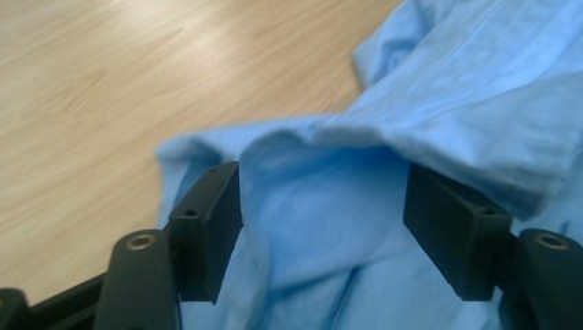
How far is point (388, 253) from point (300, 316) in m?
0.06

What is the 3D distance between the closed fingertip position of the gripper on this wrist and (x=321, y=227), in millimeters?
56

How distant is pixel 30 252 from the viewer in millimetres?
154

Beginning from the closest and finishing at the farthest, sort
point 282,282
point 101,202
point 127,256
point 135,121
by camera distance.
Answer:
1. point 127,256
2. point 282,282
3. point 101,202
4. point 135,121

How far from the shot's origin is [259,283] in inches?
5.46

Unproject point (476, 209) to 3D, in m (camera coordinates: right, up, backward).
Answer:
(0.042, -0.010, -0.068)

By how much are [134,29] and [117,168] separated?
13.9cm

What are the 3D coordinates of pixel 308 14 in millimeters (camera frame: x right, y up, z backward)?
(15, 133, -263)

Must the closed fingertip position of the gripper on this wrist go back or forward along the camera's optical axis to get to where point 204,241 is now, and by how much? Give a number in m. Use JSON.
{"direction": "back", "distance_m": 0.044}

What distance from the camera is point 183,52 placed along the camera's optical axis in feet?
0.77

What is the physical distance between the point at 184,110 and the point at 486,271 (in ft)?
0.63

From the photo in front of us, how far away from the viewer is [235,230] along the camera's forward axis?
0.10 m

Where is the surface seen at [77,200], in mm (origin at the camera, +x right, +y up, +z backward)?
(-123, -20, -170)

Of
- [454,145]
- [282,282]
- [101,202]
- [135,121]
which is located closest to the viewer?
[454,145]

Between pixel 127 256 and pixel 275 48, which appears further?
pixel 275 48

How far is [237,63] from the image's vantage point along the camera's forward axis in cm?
22.9

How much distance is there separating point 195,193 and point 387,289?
4.16 inches

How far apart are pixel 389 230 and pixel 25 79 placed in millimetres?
276

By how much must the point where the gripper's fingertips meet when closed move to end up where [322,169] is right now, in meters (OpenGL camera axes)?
(0.008, 0.005, -0.060)

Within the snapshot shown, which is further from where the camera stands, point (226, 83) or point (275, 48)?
point (275, 48)

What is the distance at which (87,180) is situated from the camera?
0.579ft

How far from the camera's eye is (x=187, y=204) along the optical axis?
2.97 inches

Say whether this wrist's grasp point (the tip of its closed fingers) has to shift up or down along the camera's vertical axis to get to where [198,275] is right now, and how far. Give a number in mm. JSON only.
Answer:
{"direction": "down", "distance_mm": 19}

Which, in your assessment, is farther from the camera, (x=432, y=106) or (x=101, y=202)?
(x=101, y=202)

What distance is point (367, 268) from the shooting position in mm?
149

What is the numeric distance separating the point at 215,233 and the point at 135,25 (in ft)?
0.83

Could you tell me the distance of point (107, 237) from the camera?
0.16 metres
